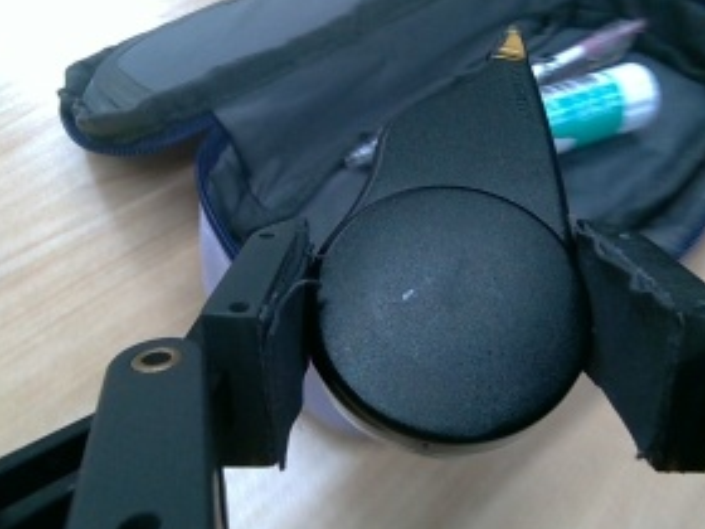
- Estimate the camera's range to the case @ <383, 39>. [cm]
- I'd say 18.7 cm.
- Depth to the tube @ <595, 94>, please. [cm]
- Maybe 18.2 cm.
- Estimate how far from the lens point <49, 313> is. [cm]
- Maybe 17.9 cm.
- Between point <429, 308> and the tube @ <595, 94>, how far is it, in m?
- Just about 0.133 m.
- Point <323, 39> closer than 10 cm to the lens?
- No.
